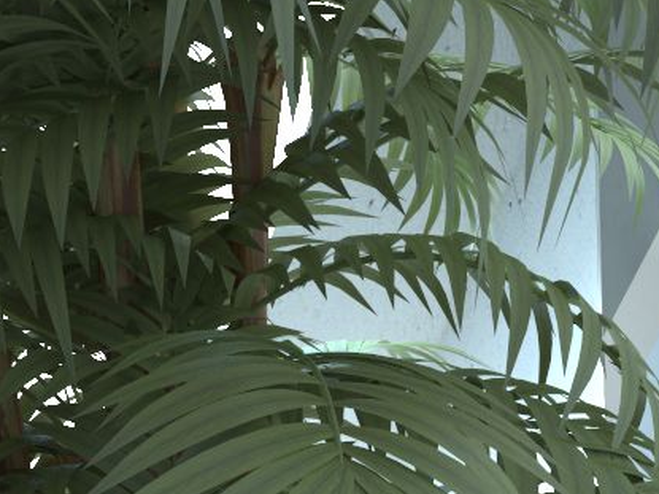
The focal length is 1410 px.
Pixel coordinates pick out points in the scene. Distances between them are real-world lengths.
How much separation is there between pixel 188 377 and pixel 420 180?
18cm

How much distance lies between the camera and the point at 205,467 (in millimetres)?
464

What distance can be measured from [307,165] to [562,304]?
16 centimetres

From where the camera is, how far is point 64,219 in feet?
2.24

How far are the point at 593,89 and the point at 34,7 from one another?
28 centimetres

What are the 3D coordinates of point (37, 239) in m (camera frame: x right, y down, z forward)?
(-0.15, 0.00, 0.73)

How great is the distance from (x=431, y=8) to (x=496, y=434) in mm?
160

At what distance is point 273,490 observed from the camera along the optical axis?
1.50 ft

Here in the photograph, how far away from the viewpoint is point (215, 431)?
481 mm

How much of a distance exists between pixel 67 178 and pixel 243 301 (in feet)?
0.59

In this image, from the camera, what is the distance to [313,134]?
0.68 meters

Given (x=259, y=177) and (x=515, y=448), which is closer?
(x=515, y=448)

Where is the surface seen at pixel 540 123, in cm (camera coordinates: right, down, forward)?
(8, -4, 51)

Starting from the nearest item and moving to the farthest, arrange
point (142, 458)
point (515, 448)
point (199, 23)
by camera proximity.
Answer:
point (142, 458), point (515, 448), point (199, 23)

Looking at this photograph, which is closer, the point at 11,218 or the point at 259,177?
the point at 11,218

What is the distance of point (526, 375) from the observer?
2386mm

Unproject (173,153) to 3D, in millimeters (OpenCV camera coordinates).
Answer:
(-92, -55, 852)

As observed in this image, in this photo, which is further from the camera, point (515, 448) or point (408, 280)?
point (408, 280)

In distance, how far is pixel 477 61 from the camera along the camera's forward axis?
512mm

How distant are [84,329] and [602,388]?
1.53 m

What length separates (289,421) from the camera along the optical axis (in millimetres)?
696

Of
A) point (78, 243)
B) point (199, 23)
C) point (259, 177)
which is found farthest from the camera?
point (259, 177)

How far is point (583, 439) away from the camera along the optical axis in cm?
71
